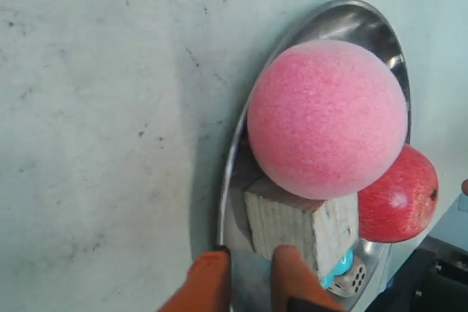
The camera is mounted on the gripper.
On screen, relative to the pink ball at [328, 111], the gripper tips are lower.
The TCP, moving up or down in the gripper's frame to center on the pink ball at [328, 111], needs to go 0.04 m up.
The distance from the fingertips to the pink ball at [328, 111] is 0.07 m.
